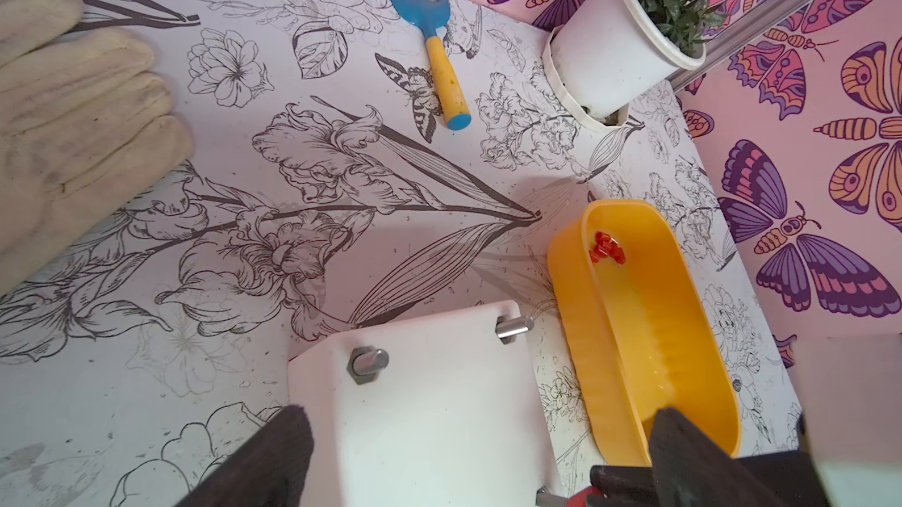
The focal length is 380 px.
The in-plane displacement between the gripper axis and the corner screw at [549, 505] amounts to 32mm to the right and 112mm down.
The camera is separated from the corner screw at [549, 505] by 183mm.
The lateral shift required before the jaws line up with the yellow tray at [570, 292] is 84mm to the right.
